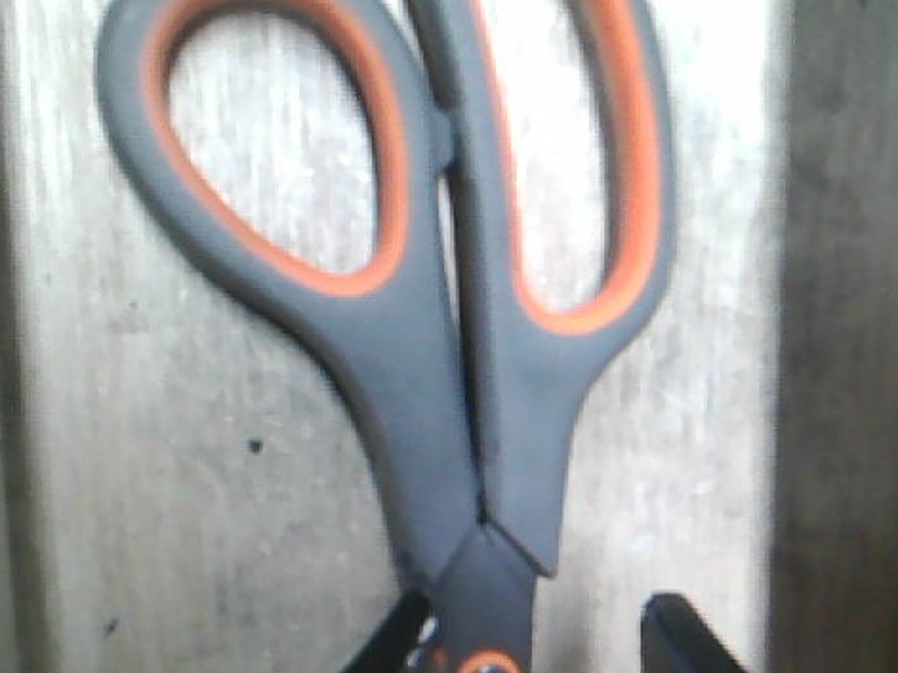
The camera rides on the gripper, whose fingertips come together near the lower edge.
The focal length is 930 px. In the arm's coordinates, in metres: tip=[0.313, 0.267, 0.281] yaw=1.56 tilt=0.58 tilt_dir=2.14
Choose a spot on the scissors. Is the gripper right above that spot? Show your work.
Scissors: pixel (466, 447)
Going straight down, the gripper lands at: (491, 614)
Offset right in the picture ≈ -0.003 m
Offset up in the picture ≈ 0.025 m
Picture right, in the arm's axes = (cos(yaw), sin(yaw)) = (cos(1.56), sin(1.56)) = (0.011, 1.000)
Picture up, in the arm's axes = (-sin(yaw), cos(yaw)) = (-1.000, 0.011)
Move = offset right * picture right + offset up * picture up = -0.003 * (0.011, 1.000) + 0.025 * (-1.000, 0.011) = (-0.025, -0.003) m
Goal = tip + move = (0.313, 0.267) + (-0.025, -0.003) = (0.288, 0.264) m
Length of the move = sqrt((-0.025)^2 + (-0.003)^2) = 0.025 m
Lined up (within 0.02 m)? 0.025 >= 0.02, so no
